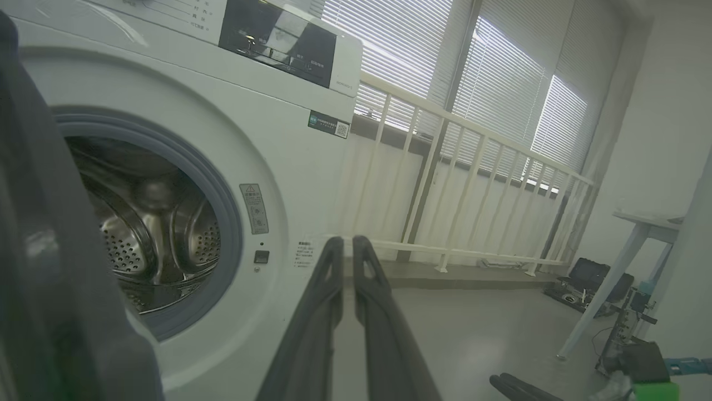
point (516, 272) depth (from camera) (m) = 2.09
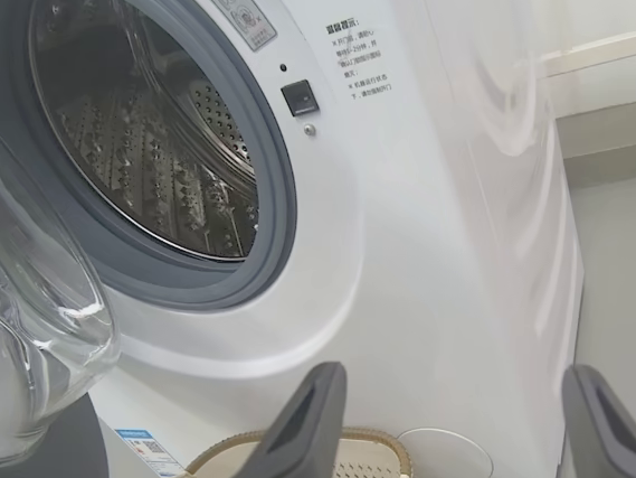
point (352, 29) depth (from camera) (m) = 0.37
